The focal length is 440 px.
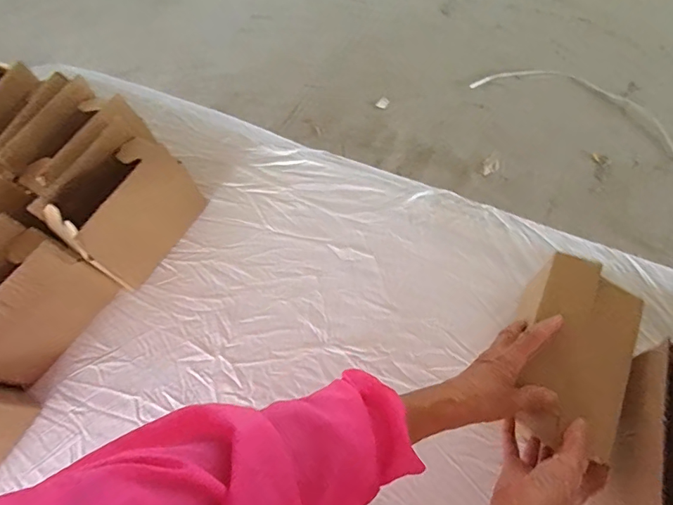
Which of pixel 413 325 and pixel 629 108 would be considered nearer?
pixel 413 325

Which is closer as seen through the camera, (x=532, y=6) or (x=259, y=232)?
(x=259, y=232)

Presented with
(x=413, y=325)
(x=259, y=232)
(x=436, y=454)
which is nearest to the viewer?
(x=436, y=454)

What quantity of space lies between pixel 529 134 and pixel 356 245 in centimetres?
116.4

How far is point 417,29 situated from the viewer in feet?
6.117

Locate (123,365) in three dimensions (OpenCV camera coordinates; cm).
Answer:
(-30.2, 16.0, 62.9)

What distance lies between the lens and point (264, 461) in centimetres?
27.5

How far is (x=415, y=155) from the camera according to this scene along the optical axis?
153.1 centimetres

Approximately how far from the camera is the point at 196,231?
0.722 m

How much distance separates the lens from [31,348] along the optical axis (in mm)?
578

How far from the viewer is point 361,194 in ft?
2.323

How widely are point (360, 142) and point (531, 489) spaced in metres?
1.437

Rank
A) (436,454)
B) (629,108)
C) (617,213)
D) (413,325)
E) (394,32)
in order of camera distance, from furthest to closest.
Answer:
(394,32), (629,108), (617,213), (413,325), (436,454)

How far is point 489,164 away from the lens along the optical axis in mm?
1517

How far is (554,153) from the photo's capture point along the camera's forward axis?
1.513m

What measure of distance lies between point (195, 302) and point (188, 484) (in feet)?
1.448

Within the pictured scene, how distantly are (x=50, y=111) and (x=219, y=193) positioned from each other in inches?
10.36

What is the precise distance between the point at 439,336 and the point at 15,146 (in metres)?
0.648

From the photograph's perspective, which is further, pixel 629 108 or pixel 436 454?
pixel 629 108

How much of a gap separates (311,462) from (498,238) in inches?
17.90

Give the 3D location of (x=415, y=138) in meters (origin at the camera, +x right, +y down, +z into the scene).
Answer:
(0.282, -0.404, 1.581)

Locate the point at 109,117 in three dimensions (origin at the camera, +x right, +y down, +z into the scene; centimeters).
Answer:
(-32.1, -19.2, 62.9)

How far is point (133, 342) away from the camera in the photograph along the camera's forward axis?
25.12 inches
